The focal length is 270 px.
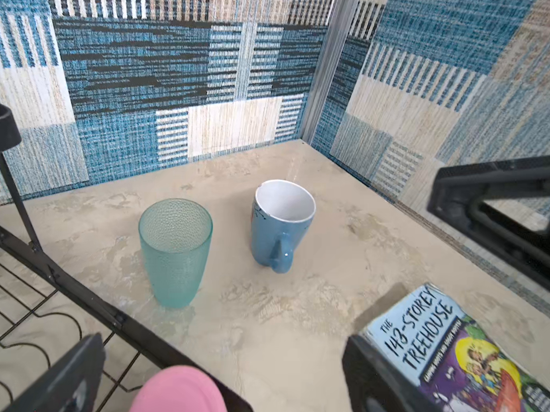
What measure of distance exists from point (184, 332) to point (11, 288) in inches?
8.39

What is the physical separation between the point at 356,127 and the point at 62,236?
63.6 cm

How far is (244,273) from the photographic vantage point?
380mm

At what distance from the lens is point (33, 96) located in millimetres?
338

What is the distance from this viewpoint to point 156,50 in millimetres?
412

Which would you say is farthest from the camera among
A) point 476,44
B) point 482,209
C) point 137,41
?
point 476,44

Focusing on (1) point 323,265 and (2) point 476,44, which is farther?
(2) point 476,44

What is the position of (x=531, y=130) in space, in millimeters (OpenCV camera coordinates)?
(372, -107, 479)

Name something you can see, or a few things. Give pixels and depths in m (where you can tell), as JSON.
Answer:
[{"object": "book", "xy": [455, 363], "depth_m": 0.347}, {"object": "teal cup", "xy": [175, 250]}, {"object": "pink cup", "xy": [176, 404], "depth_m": 0.151}]

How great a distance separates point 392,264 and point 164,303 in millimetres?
360

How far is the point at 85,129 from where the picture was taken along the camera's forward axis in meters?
0.408

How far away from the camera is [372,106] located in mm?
639

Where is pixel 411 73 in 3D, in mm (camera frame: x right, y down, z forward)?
(253, -241, 570)

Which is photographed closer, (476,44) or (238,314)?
(238,314)

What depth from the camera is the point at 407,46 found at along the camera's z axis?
56.1 centimetres

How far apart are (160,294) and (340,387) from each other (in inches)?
8.68

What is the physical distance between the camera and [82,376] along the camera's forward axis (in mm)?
74

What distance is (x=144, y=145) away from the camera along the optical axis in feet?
1.610
